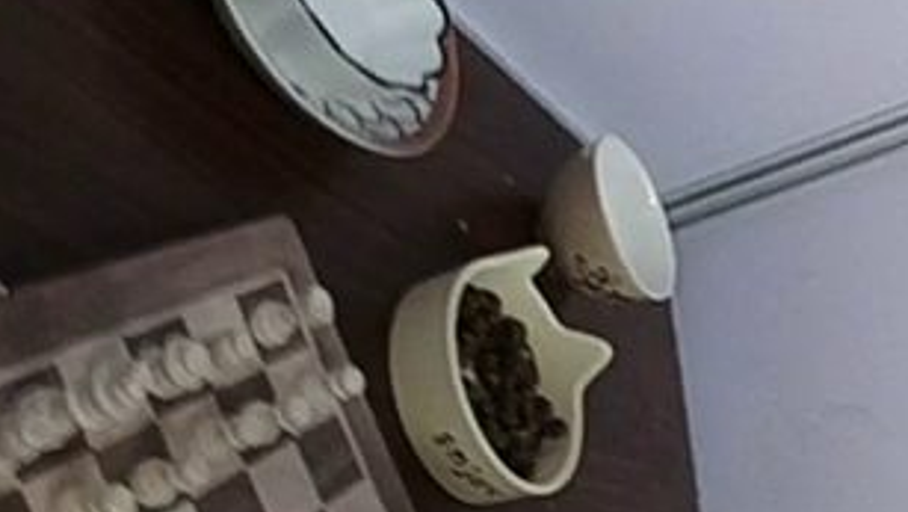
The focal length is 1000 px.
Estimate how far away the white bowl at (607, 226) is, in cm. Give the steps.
Real span ~ 10.2 cm
Edge pixels: (575, 157), (640, 300)
Span in pixels = sqrt((640 - 575)**2 + (300 - 157)**2) = 157 px
Depth = focal length * real span / span in pixels = 1000 * 10.2 / 157 = 65.0 cm
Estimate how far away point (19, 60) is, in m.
0.347
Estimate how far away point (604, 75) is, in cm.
78.3
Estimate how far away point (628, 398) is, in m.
0.724
